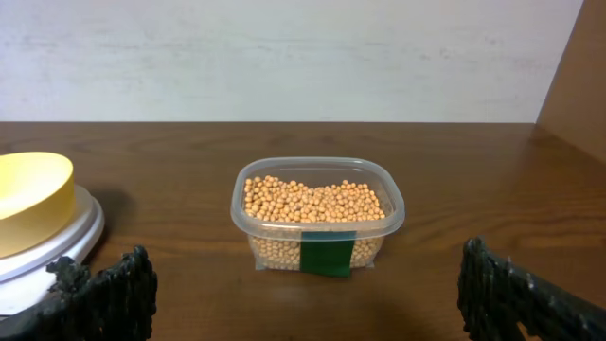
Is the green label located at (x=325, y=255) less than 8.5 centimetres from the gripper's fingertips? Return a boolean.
False
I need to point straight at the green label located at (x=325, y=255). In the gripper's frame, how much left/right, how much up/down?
2.1 centimetres right, then 11.1 centimetres down
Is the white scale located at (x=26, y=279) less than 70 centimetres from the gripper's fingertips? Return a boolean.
True
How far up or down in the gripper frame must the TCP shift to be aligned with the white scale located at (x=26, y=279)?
12.1 centimetres down
